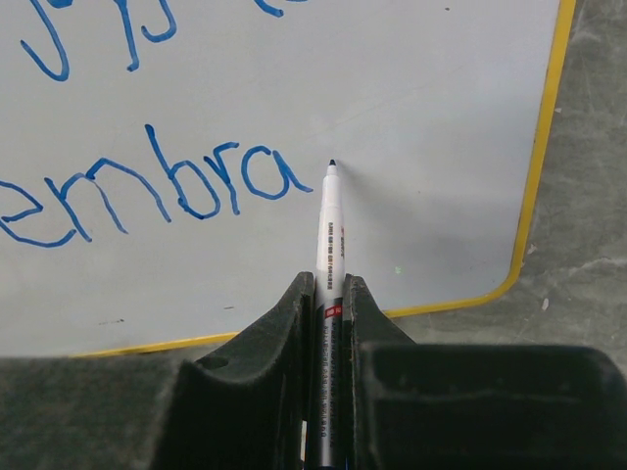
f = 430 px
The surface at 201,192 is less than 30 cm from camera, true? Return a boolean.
true
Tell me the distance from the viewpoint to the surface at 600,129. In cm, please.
30.8
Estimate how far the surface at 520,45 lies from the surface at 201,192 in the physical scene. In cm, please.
15.4
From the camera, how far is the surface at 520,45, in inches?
6.5
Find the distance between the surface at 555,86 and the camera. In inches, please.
6.9
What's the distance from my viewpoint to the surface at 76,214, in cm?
21.2
